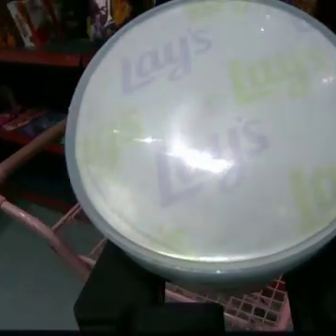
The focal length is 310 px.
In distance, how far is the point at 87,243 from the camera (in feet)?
4.90

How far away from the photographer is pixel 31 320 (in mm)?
1357

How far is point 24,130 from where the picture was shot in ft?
5.15

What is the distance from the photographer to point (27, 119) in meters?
1.64

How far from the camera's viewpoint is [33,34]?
117.4cm

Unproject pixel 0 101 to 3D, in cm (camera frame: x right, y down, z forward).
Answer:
(-91.3, -36.5, 175.8)

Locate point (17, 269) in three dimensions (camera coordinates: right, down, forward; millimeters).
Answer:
(-741, 504, 1562)

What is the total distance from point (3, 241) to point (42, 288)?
0.42 meters

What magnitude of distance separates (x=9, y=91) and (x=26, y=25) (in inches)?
25.98

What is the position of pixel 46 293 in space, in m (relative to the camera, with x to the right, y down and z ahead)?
(-0.549, 0.576, 1.429)

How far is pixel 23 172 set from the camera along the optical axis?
2029mm

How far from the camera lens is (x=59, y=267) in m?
1.50

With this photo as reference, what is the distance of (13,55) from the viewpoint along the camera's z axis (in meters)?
1.21

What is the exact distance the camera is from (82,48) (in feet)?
3.58

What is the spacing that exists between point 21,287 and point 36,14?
1187mm
